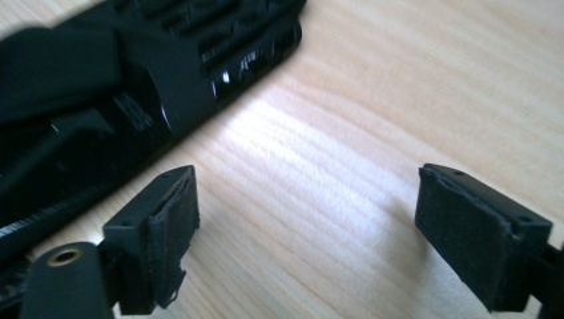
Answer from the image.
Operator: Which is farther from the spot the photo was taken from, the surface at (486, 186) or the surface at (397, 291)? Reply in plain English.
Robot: My answer is the surface at (397, 291).
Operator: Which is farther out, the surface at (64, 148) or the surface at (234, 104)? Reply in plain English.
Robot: The surface at (234, 104), I'd say.
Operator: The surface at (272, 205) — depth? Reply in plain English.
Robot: Looks like 10.9 cm.
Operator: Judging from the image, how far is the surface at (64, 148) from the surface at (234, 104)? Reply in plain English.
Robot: 6.7 cm
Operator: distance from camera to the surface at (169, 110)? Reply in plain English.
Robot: Roughly 11.5 cm from the viewpoint.
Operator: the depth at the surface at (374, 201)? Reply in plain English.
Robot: The surface at (374, 201) sits about 11.0 cm away.
